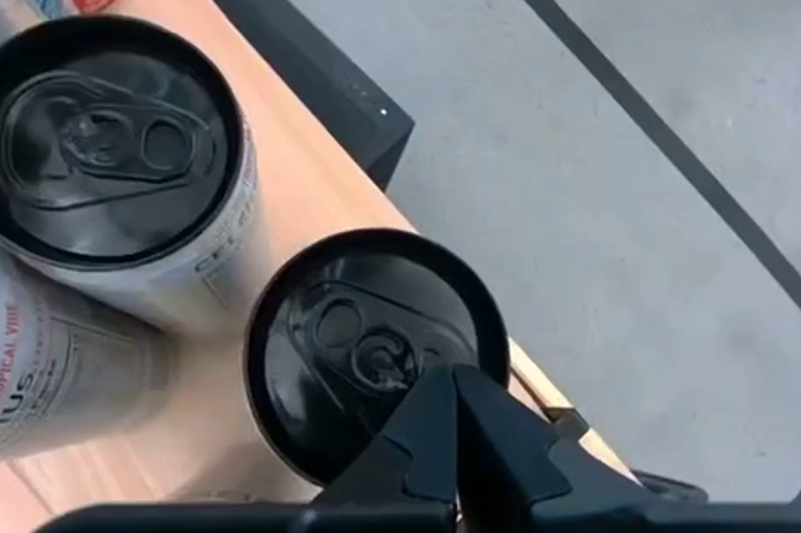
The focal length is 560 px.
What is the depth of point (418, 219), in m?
1.335
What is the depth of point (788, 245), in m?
1.521
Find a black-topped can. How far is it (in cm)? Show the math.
Pixel: (105, 159)
Edge pixels: (70, 284), (181, 38)
Size in the image = sqrt((181 - 70)**2 + (284 - 38)**2) = 270 px
Real size ~ 5.7 cm
Depth = focal length * real size / size in the image = 560 * 5.7 / 270 = 11.8 cm
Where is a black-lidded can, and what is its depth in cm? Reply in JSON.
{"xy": [377, 306], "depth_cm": 11.8}
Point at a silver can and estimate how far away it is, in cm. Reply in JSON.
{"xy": [9, 370], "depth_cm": 10.6}
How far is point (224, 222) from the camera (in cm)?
11.7
